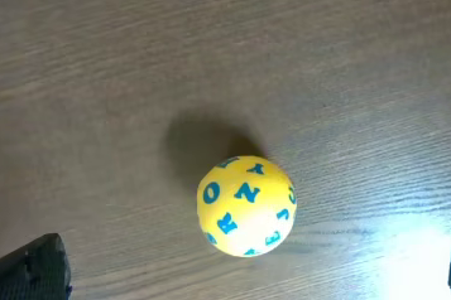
Prompt: how far forward must the claw go to be level with the yellow ball
a. 13.0 centimetres b. 7.7 centimetres
Response: a

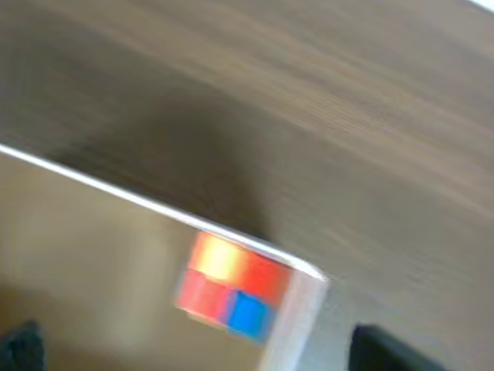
Prompt: how far forward must the claw go to be level with the container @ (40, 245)
a. 17.7 centimetres b. 10.3 centimetres c. 6.0 centimetres
Response: a

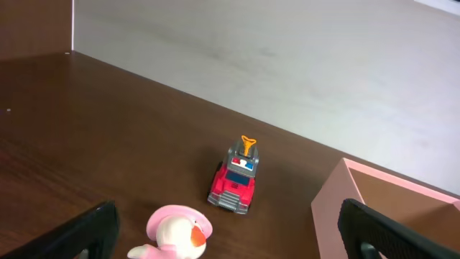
Prompt: how far forward must the claw go to be level with the toy @ (231, 194)
a. 37.1 centimetres b. 25.0 centimetres c. 16.8 centimetres
Response: c

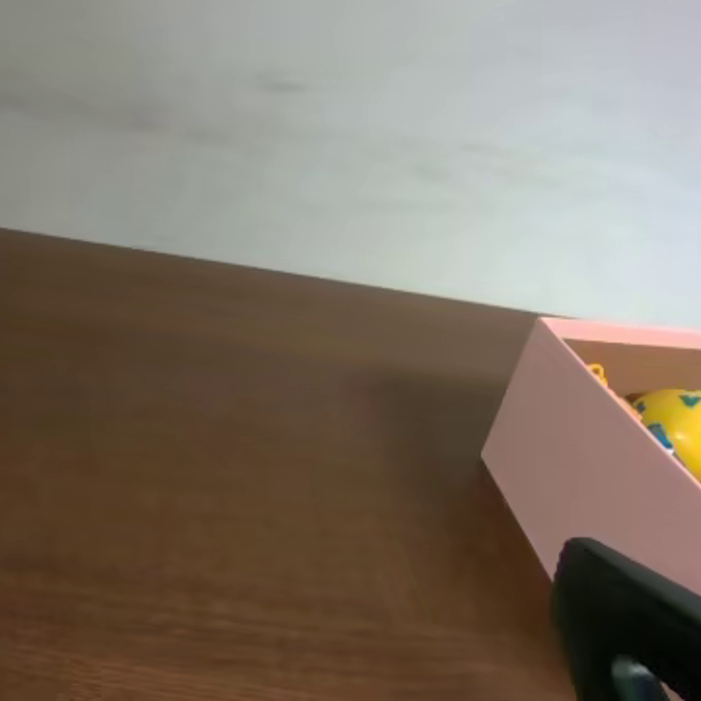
Prompt: how far forward must the claw go to be level with the toy @ (696, 425)
a. 40.2 centimetres b. 22.4 centimetres c. 71.9 centimetres d. 12.5 centimetres
Response: b

